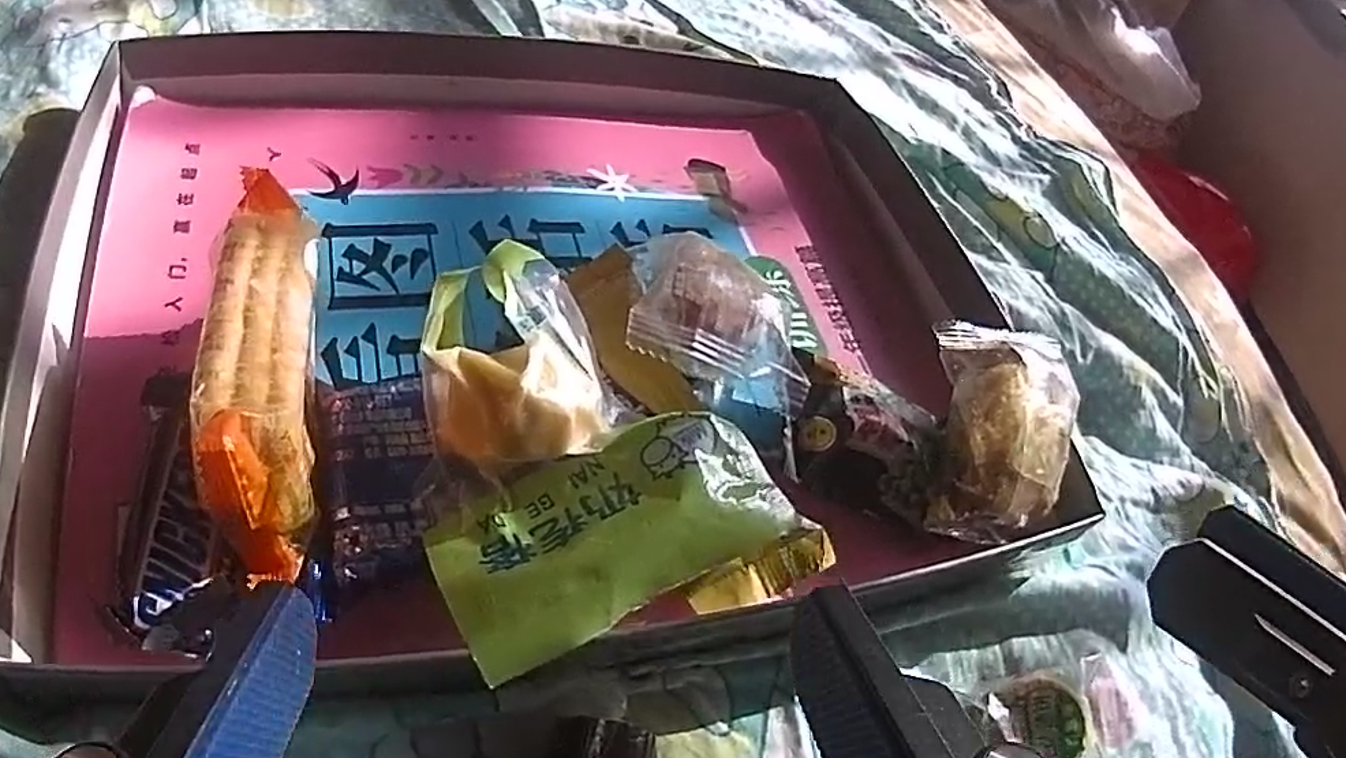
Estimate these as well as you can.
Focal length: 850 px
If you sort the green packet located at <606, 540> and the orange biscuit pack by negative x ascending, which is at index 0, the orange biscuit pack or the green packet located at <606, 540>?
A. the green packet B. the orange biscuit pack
A
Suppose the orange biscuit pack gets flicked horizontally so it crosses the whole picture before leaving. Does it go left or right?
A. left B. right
B
